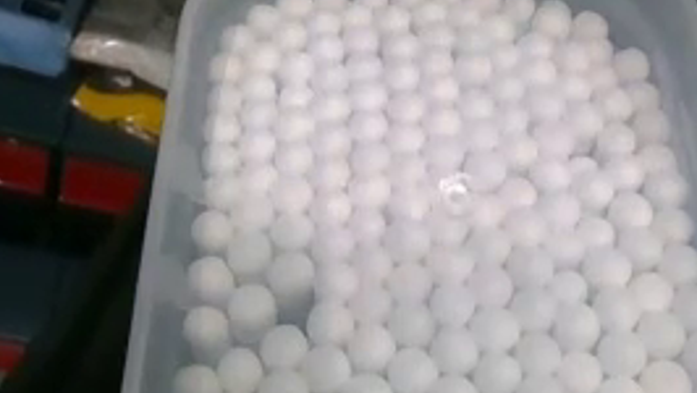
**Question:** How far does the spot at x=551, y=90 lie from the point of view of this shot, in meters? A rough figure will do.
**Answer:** about 0.11 meters

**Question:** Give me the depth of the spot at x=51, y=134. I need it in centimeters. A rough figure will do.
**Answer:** about 71 centimeters

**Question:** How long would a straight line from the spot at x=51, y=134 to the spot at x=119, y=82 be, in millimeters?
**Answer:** about 71 millimeters

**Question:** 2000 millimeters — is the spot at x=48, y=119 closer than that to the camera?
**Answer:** yes

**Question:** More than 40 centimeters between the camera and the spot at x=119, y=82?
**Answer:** yes

